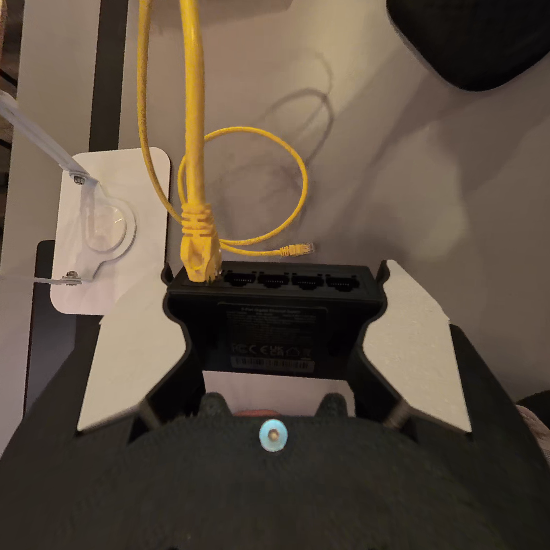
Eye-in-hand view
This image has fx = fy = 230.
Query: Distance to the point at (515, 375) exceeds distance to the black ethernet switch at pixel (272, 321) by how much?
Result: around 0.137 m
Query: Which one's nearer, the point at (8, 252) or the point at (20, 16)?
Result: the point at (8, 252)
Query: distance from camera to the point at (50, 202)?
Result: around 0.335 m
